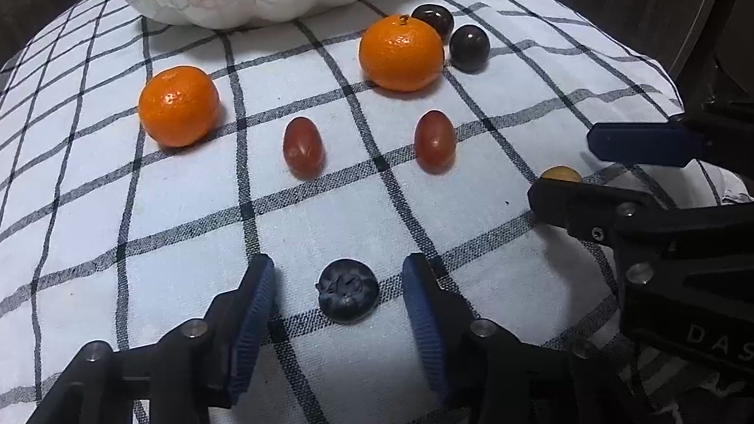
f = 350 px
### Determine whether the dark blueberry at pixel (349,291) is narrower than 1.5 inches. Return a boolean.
True

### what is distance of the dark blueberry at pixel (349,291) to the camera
~4.4 inches.

